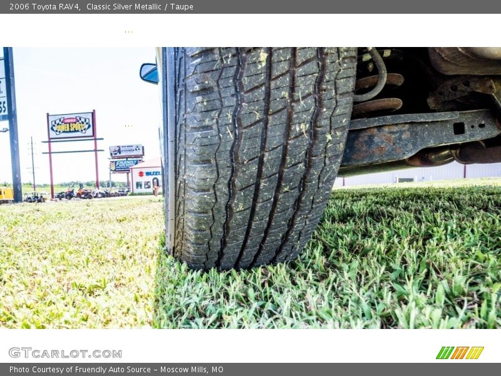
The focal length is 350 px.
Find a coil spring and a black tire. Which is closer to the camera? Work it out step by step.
Coil spring: pixel (371, 83), depth ≈ 63.3 cm
Black tire: pixel (257, 149), depth ≈ 52.4 cm
Compare the depths: 52.4 < 63.3
Answer: black tire
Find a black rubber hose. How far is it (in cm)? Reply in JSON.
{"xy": [379, 79], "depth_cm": 61.4}
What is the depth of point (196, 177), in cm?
53.7
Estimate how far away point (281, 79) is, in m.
0.499
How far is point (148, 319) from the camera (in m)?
0.541
